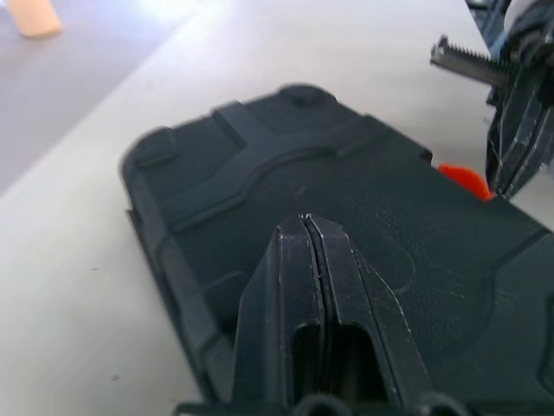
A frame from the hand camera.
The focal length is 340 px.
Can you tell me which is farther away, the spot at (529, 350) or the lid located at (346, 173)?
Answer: lid located at (346, 173)
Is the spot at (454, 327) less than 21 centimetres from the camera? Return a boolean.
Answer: True
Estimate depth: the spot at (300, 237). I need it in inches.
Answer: 3.0
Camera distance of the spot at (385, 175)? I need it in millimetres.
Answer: 148
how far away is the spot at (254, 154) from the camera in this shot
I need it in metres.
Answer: 0.163
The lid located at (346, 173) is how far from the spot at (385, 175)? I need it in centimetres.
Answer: 1.7
